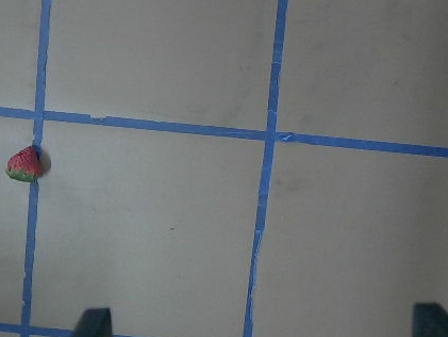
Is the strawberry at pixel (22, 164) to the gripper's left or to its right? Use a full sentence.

In this image, the strawberry at pixel (22, 164) sits on the gripper's left.

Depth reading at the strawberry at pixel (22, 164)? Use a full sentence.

The strawberry at pixel (22, 164) sits 493 millimetres from the camera.

